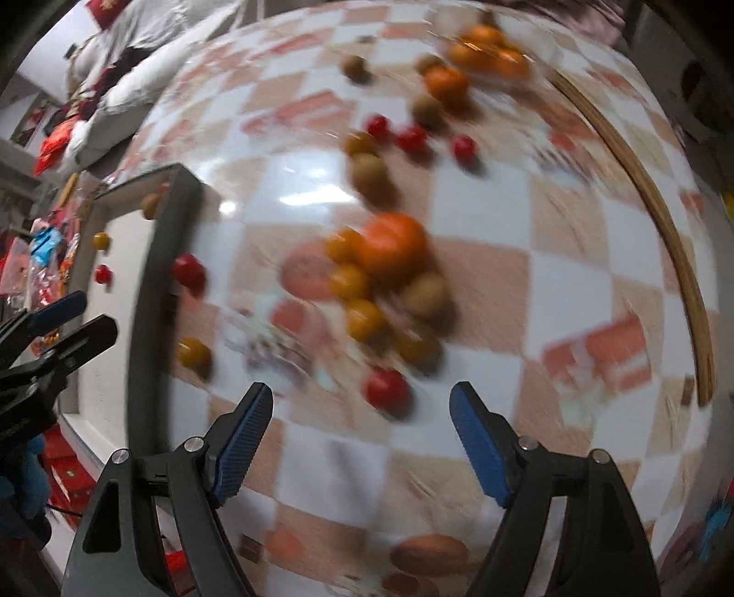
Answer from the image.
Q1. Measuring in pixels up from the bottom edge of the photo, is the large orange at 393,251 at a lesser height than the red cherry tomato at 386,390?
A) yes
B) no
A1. B

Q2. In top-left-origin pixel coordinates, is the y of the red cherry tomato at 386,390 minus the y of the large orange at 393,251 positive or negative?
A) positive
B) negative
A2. A

